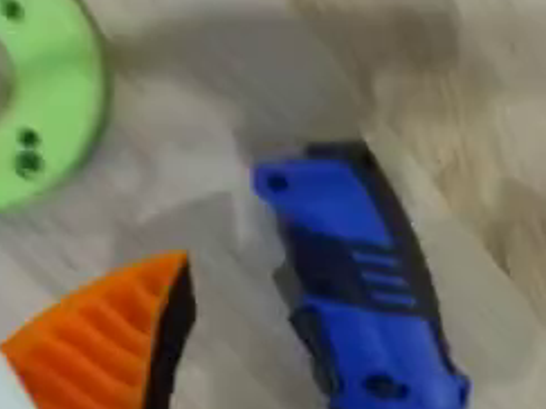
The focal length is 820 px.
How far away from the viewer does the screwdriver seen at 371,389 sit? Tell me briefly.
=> Around 29.9 cm.
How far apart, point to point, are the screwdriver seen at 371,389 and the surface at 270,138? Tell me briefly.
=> About 10.2 cm.
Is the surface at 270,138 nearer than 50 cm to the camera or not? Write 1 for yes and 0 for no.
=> 1
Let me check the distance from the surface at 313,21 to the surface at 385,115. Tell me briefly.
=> Close to 4.5 cm.
